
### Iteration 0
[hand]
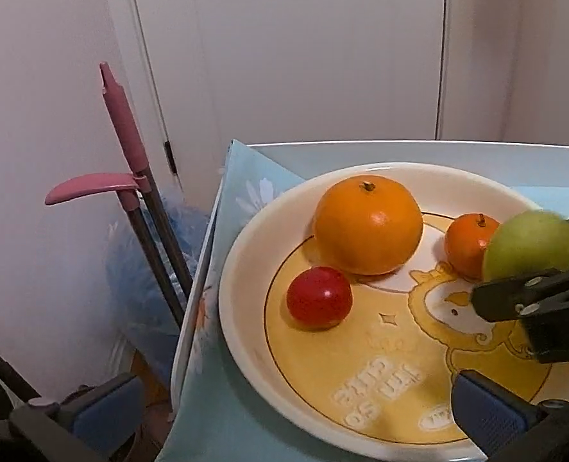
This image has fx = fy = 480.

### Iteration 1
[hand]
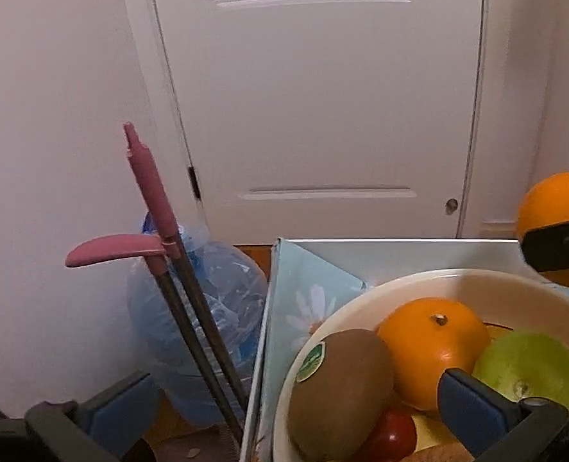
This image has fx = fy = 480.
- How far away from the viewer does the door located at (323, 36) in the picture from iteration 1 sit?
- about 104.4 centimeters
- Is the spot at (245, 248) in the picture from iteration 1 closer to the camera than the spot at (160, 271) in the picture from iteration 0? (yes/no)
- no
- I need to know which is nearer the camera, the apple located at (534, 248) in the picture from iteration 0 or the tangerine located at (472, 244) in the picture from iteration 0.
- the apple
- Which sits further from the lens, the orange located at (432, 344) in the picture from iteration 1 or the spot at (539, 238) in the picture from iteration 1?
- the orange located at (432, 344) in the picture from iteration 1
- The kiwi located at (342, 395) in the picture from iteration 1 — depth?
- about 18.7 centimeters
